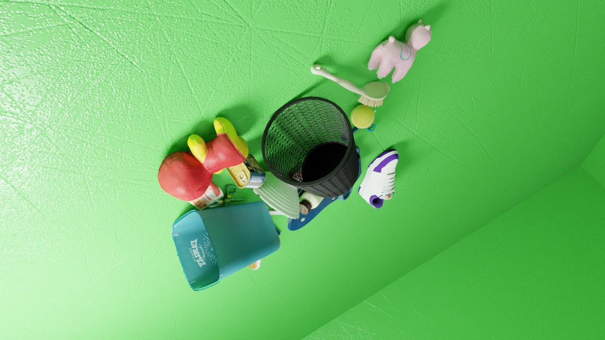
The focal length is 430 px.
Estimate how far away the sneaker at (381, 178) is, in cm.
151.2
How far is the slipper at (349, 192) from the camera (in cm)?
137.0
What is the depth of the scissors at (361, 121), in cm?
126.5
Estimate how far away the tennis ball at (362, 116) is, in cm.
118.1
